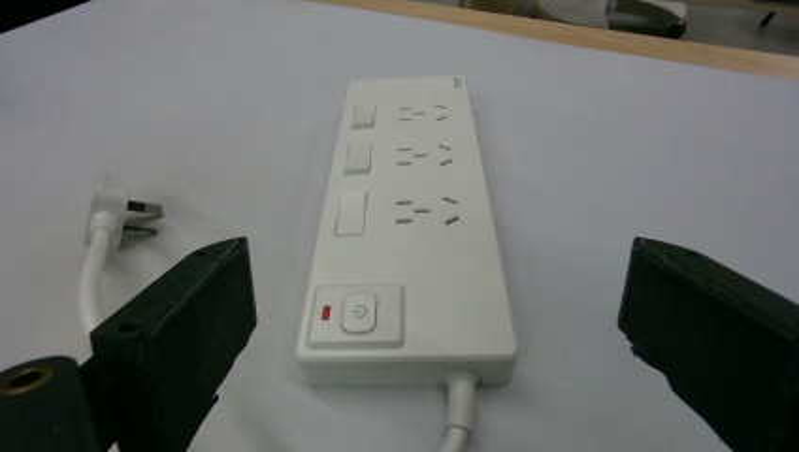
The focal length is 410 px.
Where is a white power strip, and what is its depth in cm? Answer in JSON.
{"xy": [406, 317], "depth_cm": 16.4}
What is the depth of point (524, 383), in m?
0.167
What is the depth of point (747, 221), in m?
0.218
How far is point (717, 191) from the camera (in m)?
0.235
